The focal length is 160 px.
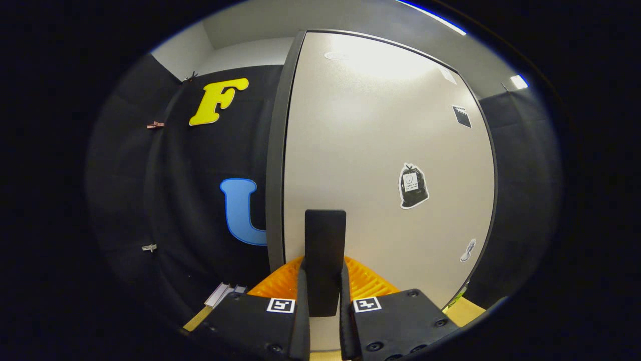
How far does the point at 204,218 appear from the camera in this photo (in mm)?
561

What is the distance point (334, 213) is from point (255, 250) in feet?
2.134

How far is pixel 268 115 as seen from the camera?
2.030 ft

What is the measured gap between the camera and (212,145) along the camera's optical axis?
0.569 meters

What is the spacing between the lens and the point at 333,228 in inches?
4.45

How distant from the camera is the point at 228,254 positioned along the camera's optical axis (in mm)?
581

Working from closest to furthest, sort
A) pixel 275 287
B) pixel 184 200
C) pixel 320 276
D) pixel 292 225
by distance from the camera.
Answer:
pixel 275 287 → pixel 320 276 → pixel 292 225 → pixel 184 200

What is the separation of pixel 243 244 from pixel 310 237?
0.638 meters

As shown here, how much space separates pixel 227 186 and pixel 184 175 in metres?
0.243

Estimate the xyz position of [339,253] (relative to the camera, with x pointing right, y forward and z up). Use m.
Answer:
(0.011, 0.112, -0.057)

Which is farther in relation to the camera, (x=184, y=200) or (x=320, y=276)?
(x=184, y=200)

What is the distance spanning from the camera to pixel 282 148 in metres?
0.142

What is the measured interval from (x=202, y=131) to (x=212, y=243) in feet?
1.916

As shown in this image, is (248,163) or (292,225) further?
(248,163)

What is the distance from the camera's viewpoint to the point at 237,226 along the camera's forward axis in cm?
59.6

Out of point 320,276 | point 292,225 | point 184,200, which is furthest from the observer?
point 184,200

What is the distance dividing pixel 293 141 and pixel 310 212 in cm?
7.8

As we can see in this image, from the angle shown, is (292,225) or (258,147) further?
(258,147)

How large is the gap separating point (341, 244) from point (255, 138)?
25.31 inches

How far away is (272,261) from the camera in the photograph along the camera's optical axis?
0.138 m

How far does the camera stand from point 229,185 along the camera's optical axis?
23.20 inches

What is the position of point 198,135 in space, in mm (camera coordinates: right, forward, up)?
(-574, 550, 271)

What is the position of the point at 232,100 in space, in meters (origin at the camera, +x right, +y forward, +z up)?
(-0.429, 0.578, 0.464)
